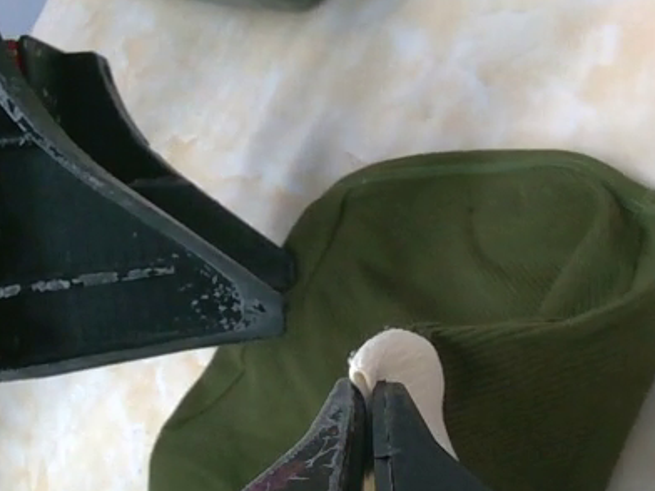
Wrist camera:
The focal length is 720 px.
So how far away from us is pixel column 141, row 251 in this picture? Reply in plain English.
Seen from the camera, pixel column 141, row 251 lies at a depth of 208mm.
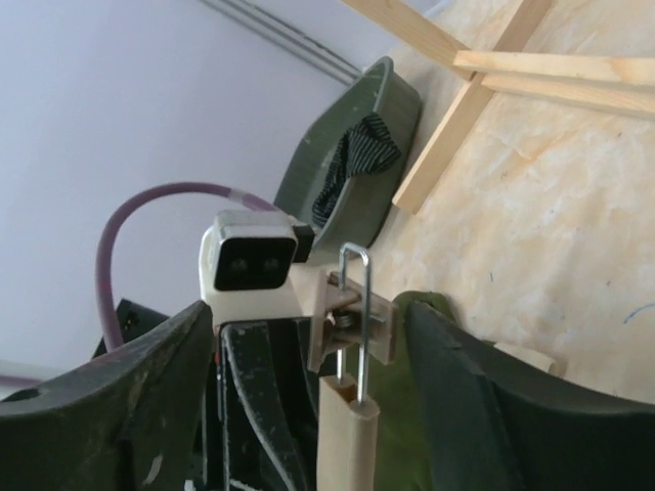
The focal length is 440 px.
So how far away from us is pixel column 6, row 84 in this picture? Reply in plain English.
Seen from the camera, pixel column 6, row 84 lies at a depth of 735mm.
